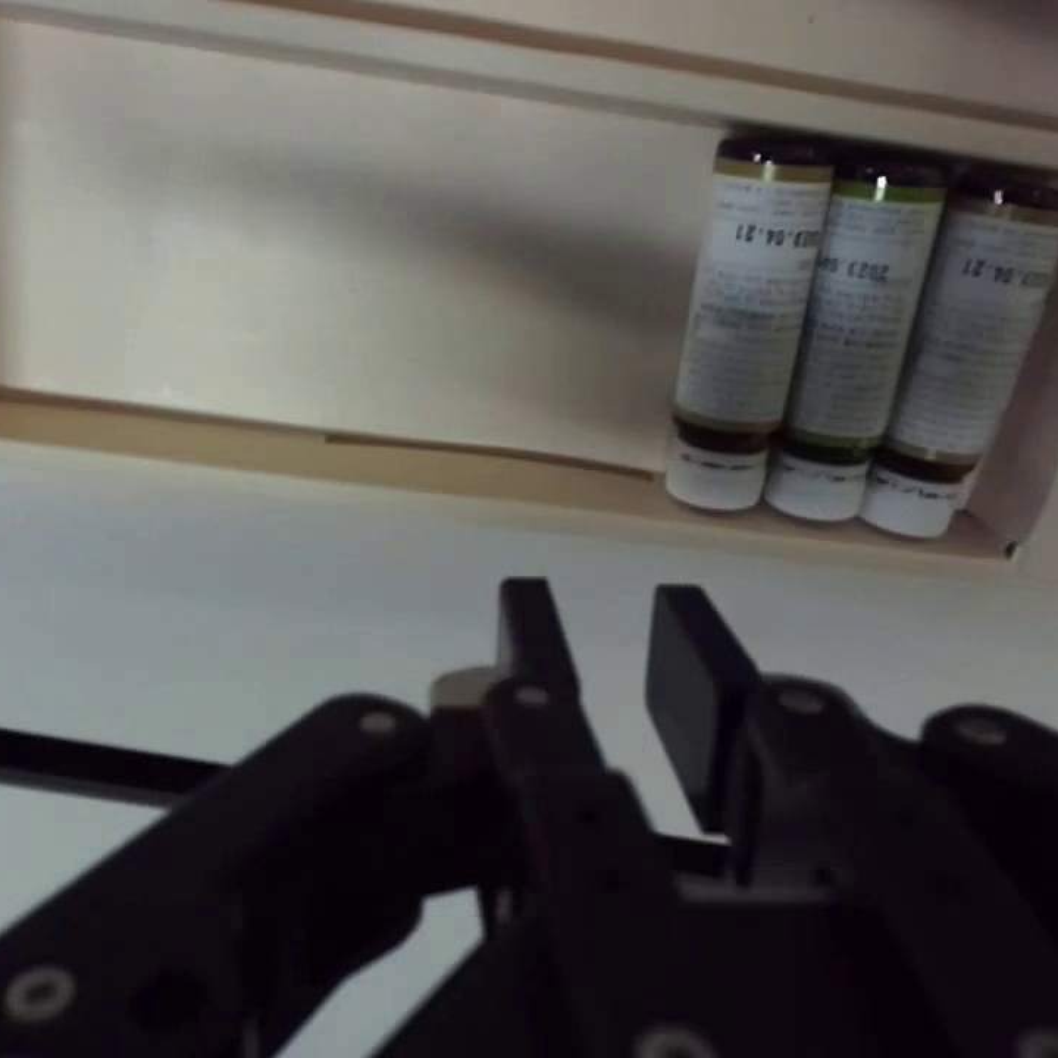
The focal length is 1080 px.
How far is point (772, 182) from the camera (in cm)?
21.3
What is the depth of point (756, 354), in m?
0.227
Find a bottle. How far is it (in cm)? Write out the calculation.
Location: (769, 171)
Endpoints: (715, 509), (779, 138)
Span in the image = sqrt((779 - 715)^2 + (509 - 138)^2) = 376 px
Actual span: about 7.9 cm
Depth = focal length * actual span / span in the image = 1080 * 7.9 / 376 = 22.7 cm
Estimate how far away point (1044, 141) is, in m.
0.213
